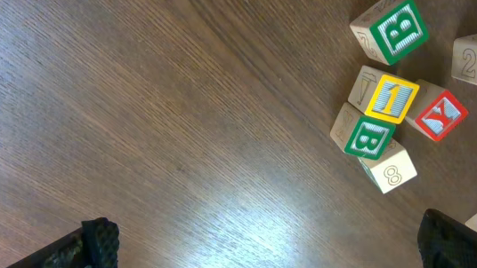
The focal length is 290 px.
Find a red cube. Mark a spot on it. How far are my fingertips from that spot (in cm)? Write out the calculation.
Where the fingertips would meet: at (256, 233), depth: about 9.5 cm
Red cube: at (441, 114), depth: about 20.2 cm
Forward = object depth - fingertip depth = 20.2 - 9.5 = 10.7 cm
Right of the fingertips: about 13.0 cm
Down from the fingertips: about -4.5 cm
Distance = sqrt(forward^2 + right^2 + down^2) = sqrt(10.7^2 + 13.0^2 + (-4.5)^2) = 17.4 cm
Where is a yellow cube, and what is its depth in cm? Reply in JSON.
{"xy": [392, 97], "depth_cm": 19.3}
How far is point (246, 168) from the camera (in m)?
0.239
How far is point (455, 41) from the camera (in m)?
0.213
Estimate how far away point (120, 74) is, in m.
0.198
